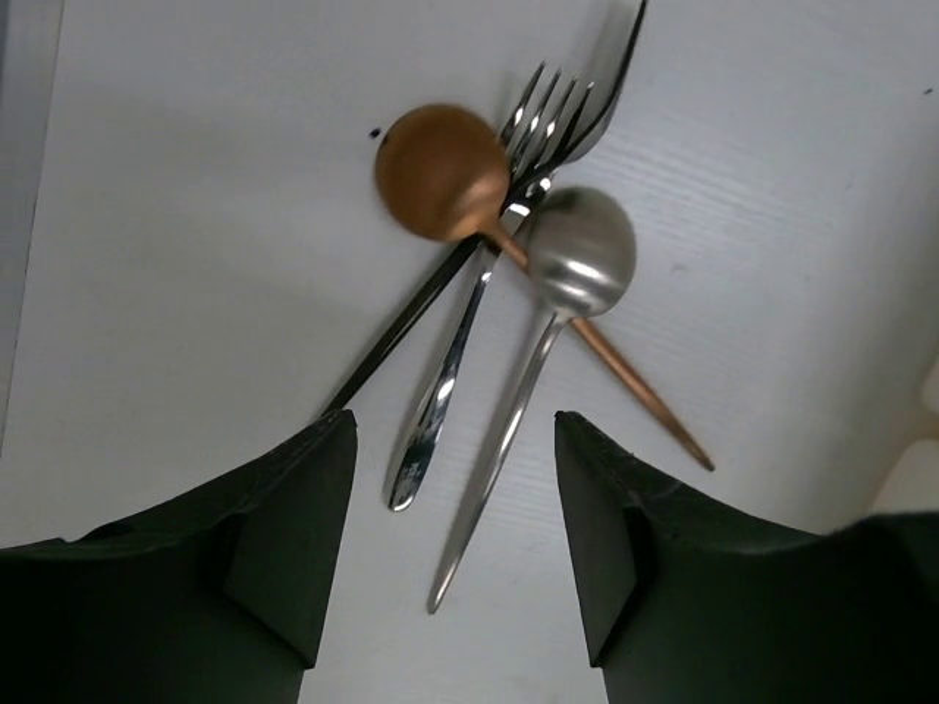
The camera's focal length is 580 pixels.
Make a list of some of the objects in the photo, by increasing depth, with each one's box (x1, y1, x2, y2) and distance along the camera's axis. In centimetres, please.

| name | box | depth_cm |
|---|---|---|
| black fork | [323, 0, 647, 414] | 21.0 |
| copper spoon | [374, 104, 715, 471] | 21.1 |
| silver fork | [389, 0, 646, 512] | 22.0 |
| silver spoon | [428, 188, 637, 615] | 22.7 |

